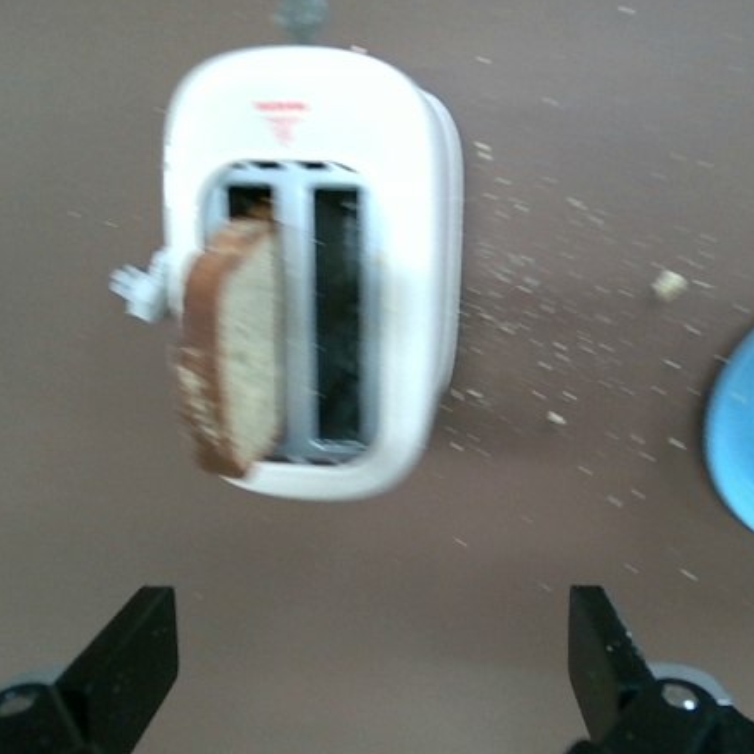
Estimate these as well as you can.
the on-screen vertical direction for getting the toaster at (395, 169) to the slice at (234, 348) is down
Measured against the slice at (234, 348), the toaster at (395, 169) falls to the right in the image.
